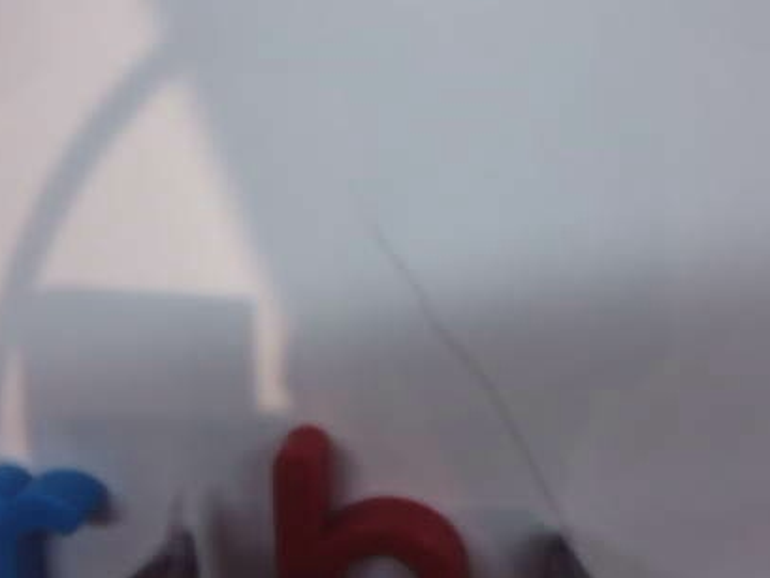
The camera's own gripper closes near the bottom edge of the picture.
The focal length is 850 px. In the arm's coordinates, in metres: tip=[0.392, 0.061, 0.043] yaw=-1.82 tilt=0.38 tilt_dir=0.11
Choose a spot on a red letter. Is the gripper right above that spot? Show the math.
Red letter: at (319, 543)
Going straight down, the gripper lands at: (379, 531)
Error right in the image ≈ -0.007 m
Error up in the image ≈ -0.002 m
Image right, in the arm's axes = (cos(yaw), sin(yaw)) = (cos(-1.82), sin(-1.82)) = (-0.247, -0.969)
Image up, in the arm's axes = (-sin(yaw), cos(yaw)) = (0.969, -0.247)
Move = error right × image right + error up × image up = -0.007 × (-0.247, -0.969) + (-0.002) × (0.969, -0.247) = (0.000, 0.007) m
Target = tip + move = (0.392, 0.061) + (0.000, 0.007) = (0.392, 0.068) m
Length of the move = √(0.000² + 0.007²) = 0.007 m
Lined up (within 0.02 m)? 0.007 < 0.02, so yes
